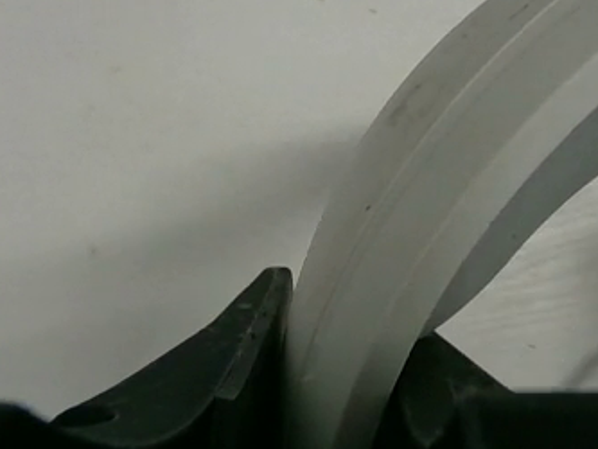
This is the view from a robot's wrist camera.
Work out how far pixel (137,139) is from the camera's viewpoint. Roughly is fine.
Roughly 30 centimetres.
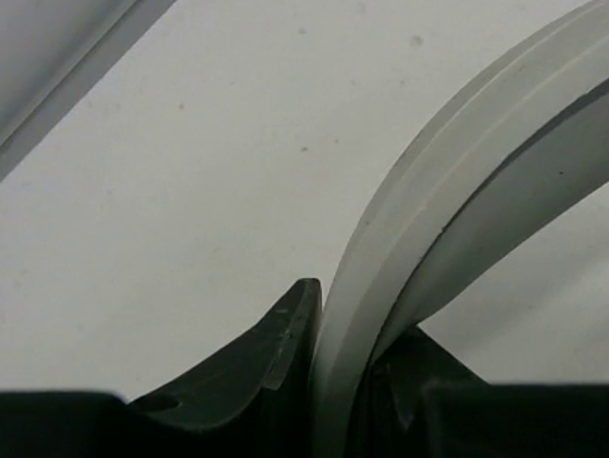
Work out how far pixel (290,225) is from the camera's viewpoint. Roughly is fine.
Roughly 39 centimetres.
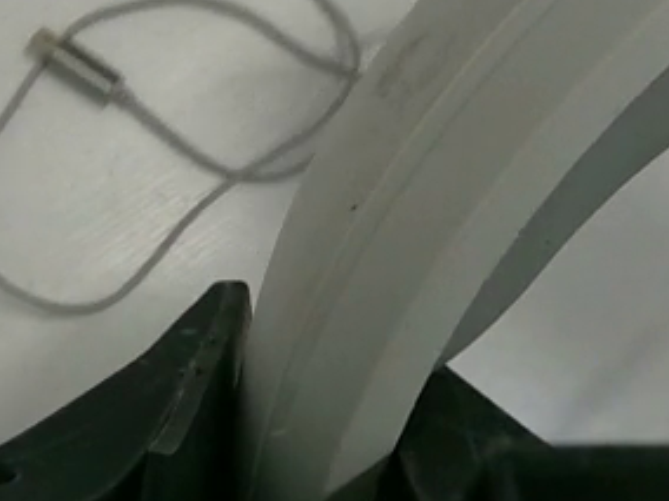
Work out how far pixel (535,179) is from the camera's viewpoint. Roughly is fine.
Roughly 8 centimetres.
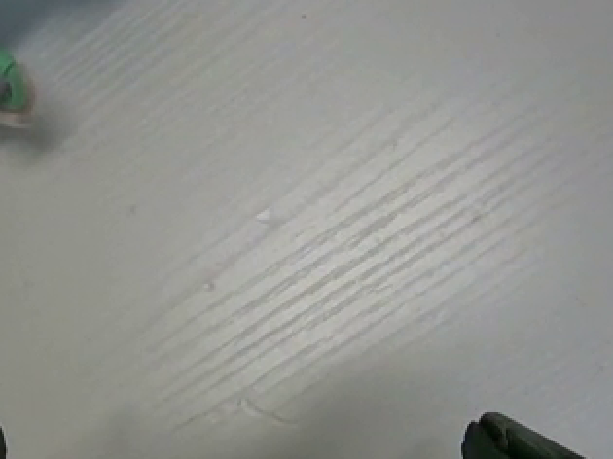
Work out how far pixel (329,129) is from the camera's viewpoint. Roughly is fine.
Roughly 22 centimetres.
